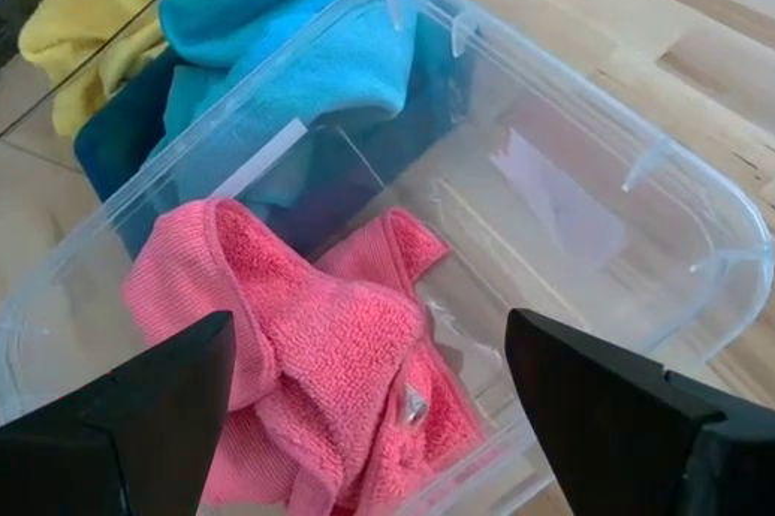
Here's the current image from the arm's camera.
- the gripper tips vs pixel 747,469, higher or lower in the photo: Higher
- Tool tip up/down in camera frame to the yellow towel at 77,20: Up
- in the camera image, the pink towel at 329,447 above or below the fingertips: Below
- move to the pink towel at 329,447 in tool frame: Left 1.1 cm, down 9.5 cm, forward 6.6 cm
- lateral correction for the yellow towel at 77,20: Left 21.2 cm
